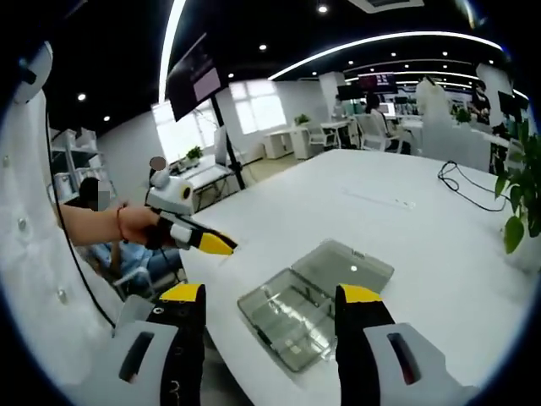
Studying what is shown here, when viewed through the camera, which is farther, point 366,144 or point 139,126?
point 139,126

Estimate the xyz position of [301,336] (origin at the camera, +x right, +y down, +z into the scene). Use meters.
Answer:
(0.047, 0.200, 0.223)

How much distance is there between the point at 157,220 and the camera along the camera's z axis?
9.76 inches

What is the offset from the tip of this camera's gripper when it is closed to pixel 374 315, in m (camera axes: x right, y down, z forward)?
(0.064, 0.010, -0.038)

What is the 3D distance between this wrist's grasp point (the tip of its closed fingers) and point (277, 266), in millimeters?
266

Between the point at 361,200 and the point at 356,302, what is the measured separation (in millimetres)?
479

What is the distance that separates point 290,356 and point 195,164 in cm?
306.6

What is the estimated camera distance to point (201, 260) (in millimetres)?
465

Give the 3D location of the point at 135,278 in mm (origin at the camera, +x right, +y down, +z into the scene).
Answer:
(-853, 451, 820)

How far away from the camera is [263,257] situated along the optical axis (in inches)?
16.57

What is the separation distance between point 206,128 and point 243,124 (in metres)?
1.045

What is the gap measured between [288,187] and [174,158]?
172.20 inches

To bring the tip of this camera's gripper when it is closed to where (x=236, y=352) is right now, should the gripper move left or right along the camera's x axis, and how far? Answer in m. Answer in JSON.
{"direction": "left", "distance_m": 0.061}

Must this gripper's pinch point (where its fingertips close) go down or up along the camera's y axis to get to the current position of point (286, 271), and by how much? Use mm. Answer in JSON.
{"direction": "down", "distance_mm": 53}

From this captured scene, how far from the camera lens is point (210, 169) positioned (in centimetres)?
110.7

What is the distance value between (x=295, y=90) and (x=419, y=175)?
5978 millimetres

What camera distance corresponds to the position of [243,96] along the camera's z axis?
14.708 feet

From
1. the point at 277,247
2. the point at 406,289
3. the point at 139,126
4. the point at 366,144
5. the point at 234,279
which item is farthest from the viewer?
the point at 139,126

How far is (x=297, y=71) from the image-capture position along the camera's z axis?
4.454 meters

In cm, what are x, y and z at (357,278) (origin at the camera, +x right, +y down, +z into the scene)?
(15.0, 12.5, 26.9)

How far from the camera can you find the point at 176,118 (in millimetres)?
998

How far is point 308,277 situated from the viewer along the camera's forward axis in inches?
11.78

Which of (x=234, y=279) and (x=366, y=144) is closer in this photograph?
(x=234, y=279)

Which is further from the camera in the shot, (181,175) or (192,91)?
(181,175)

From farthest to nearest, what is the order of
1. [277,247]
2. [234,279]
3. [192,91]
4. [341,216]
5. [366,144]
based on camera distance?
1. [366,144]
2. [192,91]
3. [341,216]
4. [277,247]
5. [234,279]

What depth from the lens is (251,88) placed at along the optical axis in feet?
14.861

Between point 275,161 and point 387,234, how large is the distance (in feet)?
14.700
